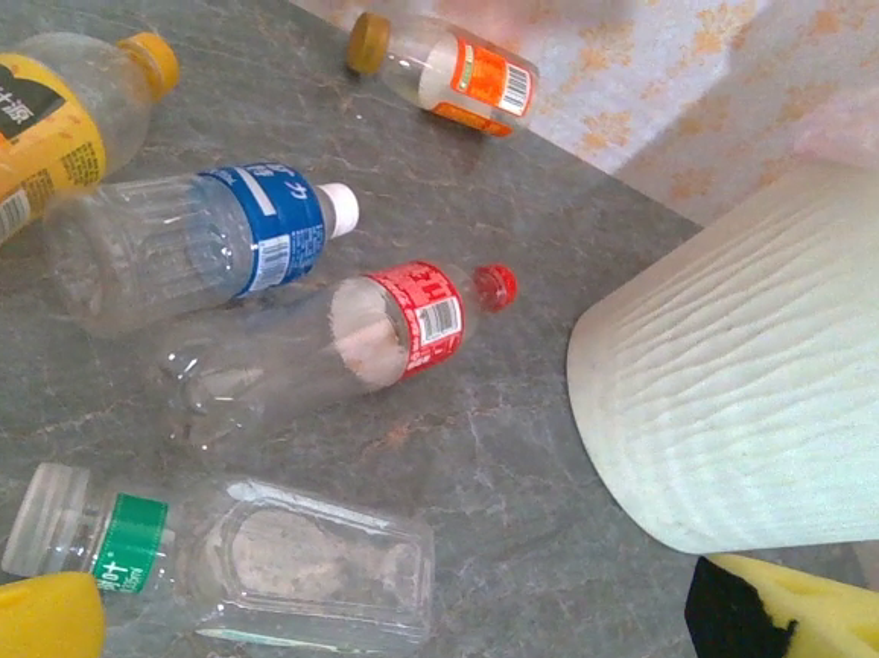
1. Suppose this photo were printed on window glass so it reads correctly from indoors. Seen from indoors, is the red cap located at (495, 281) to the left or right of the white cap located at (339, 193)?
right
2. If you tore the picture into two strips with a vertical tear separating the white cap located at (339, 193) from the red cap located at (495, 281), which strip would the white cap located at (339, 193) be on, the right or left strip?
left
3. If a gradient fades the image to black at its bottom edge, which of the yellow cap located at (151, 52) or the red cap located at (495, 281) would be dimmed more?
the red cap
